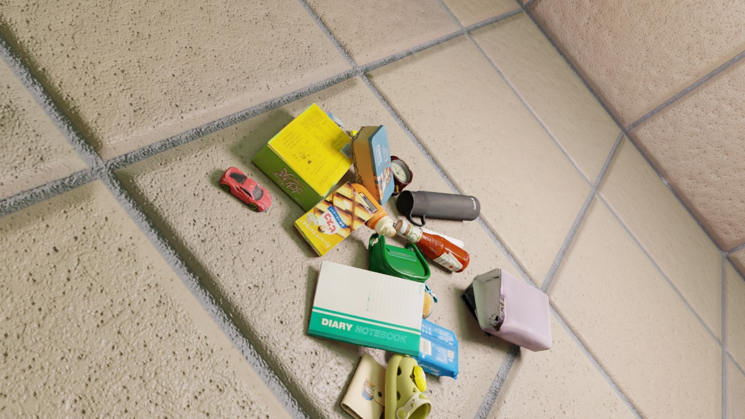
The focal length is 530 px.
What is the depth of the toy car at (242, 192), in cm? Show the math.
Edge pixels: (222, 174), (270, 206)
True size across the view ≈ 10.9 cm
Size in pixels = sqrt((270 - 222)^2 + (206 - 174)^2) = 58 px
Depth = focal length * true size / size in pixels = 530 * 10.9 / 58 = 99.6 cm
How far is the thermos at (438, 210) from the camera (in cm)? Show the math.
Edge pixels: (396, 207), (480, 210)
True size across the view ≈ 21.1 cm
Size in pixels = sqrt((480 - 396)^2 + (210 - 207)^2) = 84 px
Depth = focal length * true size / size in pixels = 530 * 21.1 / 84 = 133.1 cm
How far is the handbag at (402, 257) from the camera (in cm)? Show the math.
Edge pixels: (367, 250), (428, 265)
True size across the view ≈ 13.4 cm
Size in pixels = sqrt((428 - 367)^2 + (265 - 250)^2) = 63 px
Depth = focal length * true size / size in pixels = 530 * 13.4 / 63 = 112.7 cm
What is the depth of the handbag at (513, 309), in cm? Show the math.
Edge pixels: (463, 294), (552, 342)
True size across the view ≈ 23.8 cm
Size in pixels = sqrt((552 - 463)^2 + (342 - 294)^2) = 101 px
Depth = focal length * true size / size in pixels = 530 * 23.8 / 101 = 124.9 cm
